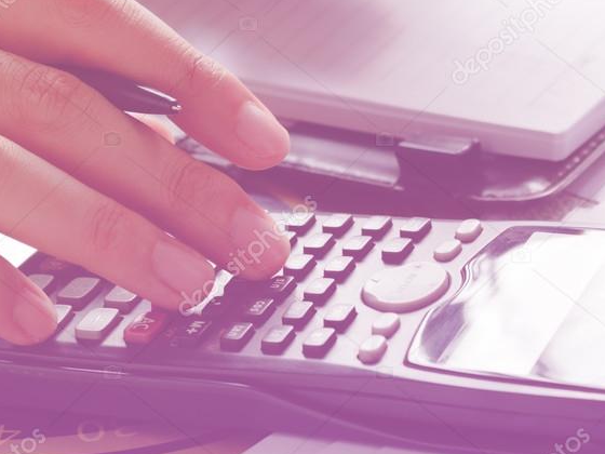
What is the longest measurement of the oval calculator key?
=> 1.8 centimeters.
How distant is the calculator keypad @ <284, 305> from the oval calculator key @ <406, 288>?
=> 2.5 centimeters.
